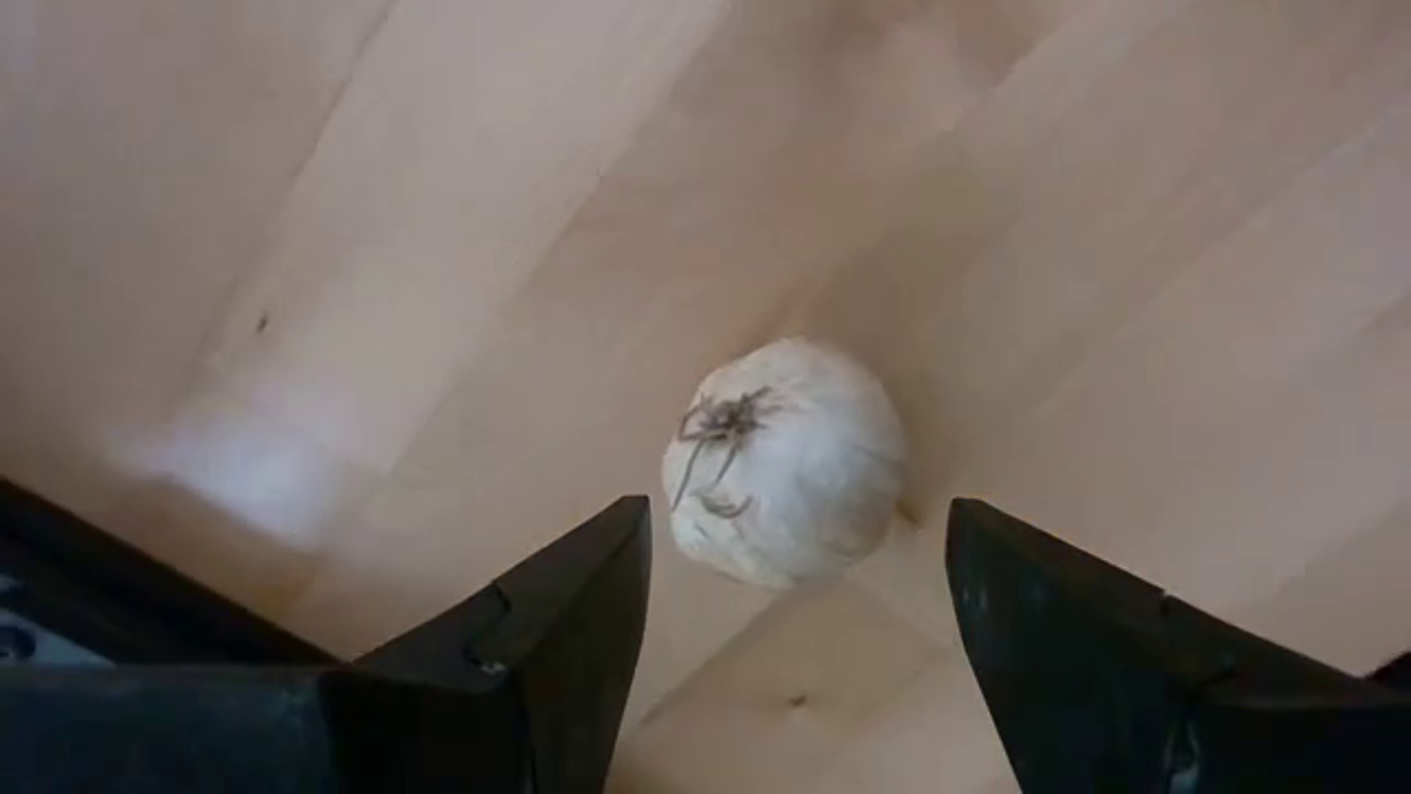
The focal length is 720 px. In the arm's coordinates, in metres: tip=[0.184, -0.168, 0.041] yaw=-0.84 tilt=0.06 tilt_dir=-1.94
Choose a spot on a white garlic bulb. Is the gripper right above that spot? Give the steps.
White garlic bulb: at (785, 451)
Spot straight below the gripper: (772, 502)
Offset right in the picture ≈ 0.002 m
Offset up in the picture ≈ 0.007 m
Picture right, in the arm's axes = (cos(yaw), sin(yaw)) = (cos(-0.84), sin(-0.84)) = (0.667, -0.745)
Picture up, in the arm's axes = (-sin(yaw), cos(yaw)) = (0.745, 0.667)
Move = offset right * picture right + offset up * picture up = 0.002 * (0.667, -0.745) + 0.007 * (0.745, 0.667) = (0.007, 0.003) m
Goal = tip + move = (0.184, -0.168) + (0.007, 0.003) = (0.191, -0.165) m
Length of the move = sqrt(0.007^2 + 0.003^2) = 0.008 m
Lined up (within 0.02 m)? 0.008 < 0.02, so yes
